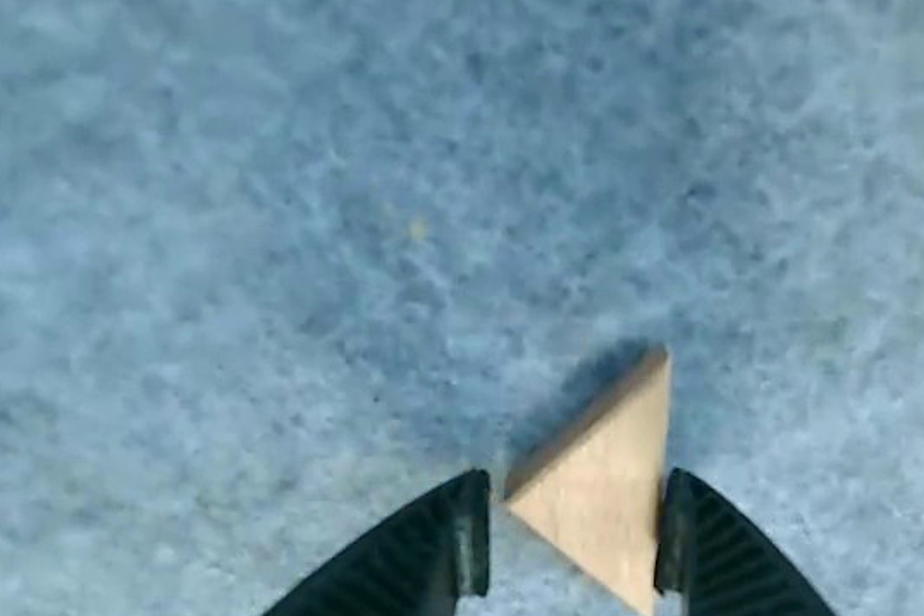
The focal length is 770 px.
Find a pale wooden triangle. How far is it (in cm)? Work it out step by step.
Location: (603, 472)
Endpoints: (508, 473), (661, 483)
Apparent span = √((661 − 508)² + (483 − 473)²) = 153 px
Real span ≈ 2.4 cm
Distance = focal length × real span / apparent span = 770 × 2.4 / 153 = 12.1 cm
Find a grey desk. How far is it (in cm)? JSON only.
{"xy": [233, 197], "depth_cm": 10.7}
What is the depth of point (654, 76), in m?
0.103
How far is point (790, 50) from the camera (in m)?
0.102
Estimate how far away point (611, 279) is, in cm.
11.3
